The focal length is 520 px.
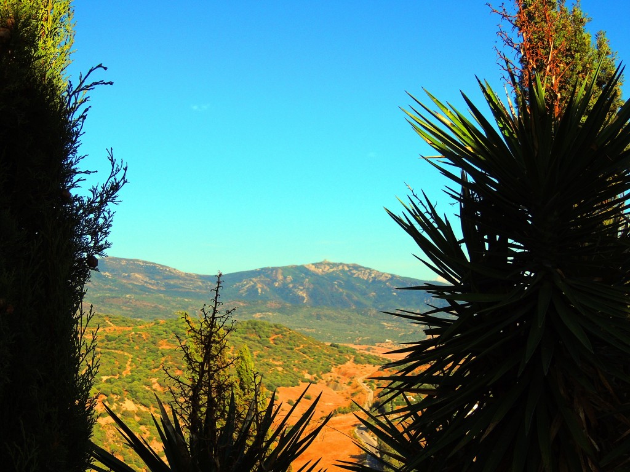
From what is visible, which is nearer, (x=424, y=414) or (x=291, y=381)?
(x=424, y=414)

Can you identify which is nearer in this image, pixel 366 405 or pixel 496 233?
pixel 496 233

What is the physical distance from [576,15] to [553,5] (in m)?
1.81

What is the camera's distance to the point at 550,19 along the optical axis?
6398 mm

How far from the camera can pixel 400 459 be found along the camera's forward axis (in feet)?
16.4

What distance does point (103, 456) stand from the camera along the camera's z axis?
4219 millimetres

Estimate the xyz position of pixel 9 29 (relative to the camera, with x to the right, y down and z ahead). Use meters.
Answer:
(-2.43, -1.64, 4.16)

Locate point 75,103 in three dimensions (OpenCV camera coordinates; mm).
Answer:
(-2069, -1148, 4523)

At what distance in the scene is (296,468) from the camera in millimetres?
35156

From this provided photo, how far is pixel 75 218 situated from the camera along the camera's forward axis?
14.6 feet

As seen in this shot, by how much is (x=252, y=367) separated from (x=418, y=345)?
14.5 metres

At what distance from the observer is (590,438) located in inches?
156

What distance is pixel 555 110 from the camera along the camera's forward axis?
566 cm

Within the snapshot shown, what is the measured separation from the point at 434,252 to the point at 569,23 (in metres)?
4.11

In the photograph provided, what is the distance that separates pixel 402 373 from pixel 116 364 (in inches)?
1956

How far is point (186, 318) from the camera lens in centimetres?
462

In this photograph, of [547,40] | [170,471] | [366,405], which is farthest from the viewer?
[366,405]

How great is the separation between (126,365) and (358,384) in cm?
2960

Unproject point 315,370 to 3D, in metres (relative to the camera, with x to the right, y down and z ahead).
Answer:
(0.04, 18.60, 72.31)

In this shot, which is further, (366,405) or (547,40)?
(366,405)

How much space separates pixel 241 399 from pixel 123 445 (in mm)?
21728

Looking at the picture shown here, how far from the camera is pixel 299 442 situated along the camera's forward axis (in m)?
4.69

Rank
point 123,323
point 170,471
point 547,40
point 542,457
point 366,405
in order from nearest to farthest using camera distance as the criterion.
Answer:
point 542,457, point 170,471, point 547,40, point 366,405, point 123,323
